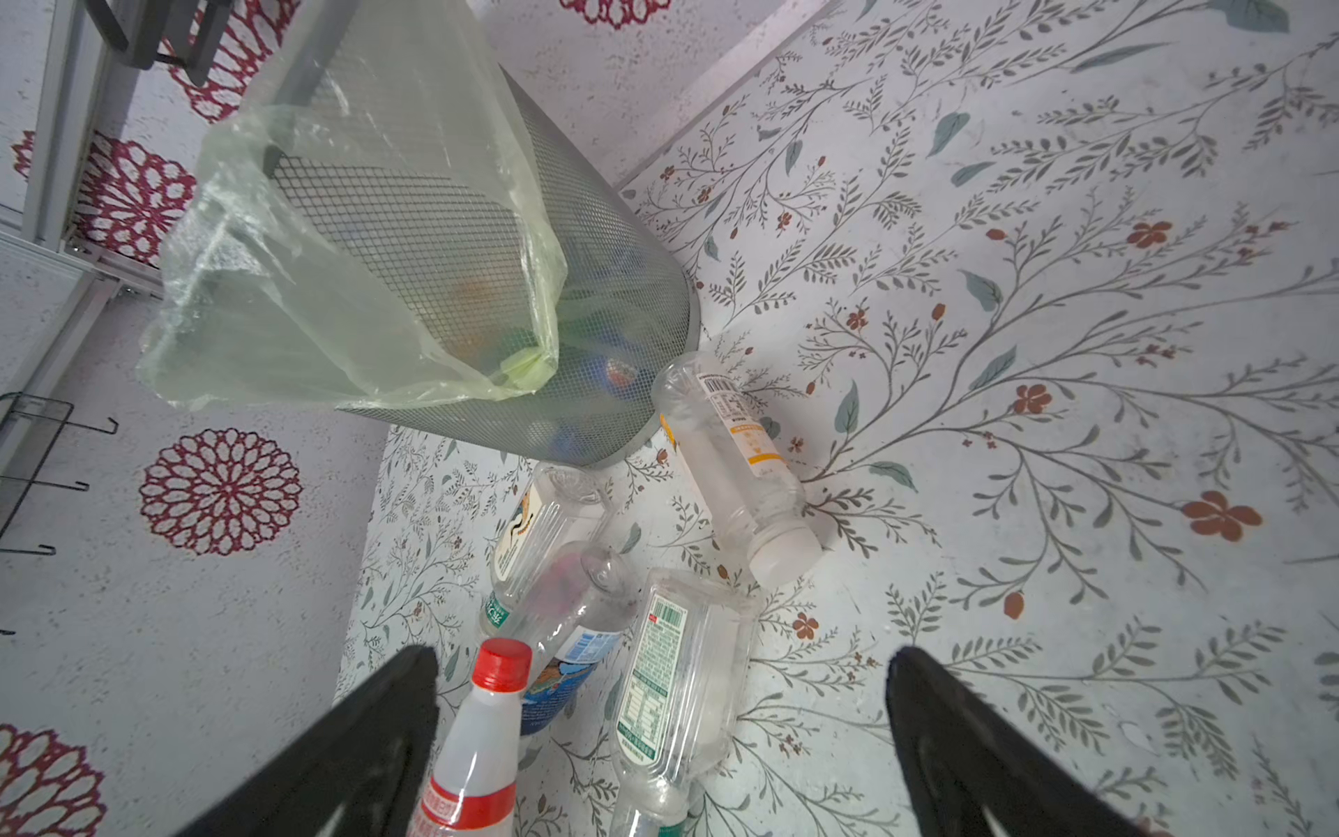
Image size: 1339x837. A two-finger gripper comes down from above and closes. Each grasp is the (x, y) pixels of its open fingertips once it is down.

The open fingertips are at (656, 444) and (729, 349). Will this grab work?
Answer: No

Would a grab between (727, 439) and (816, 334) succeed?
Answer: No

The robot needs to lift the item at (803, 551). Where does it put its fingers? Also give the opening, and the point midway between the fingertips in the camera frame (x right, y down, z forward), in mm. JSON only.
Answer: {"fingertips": [[696, 497], [782, 420]], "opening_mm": 75, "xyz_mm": [47, 32, 305]}

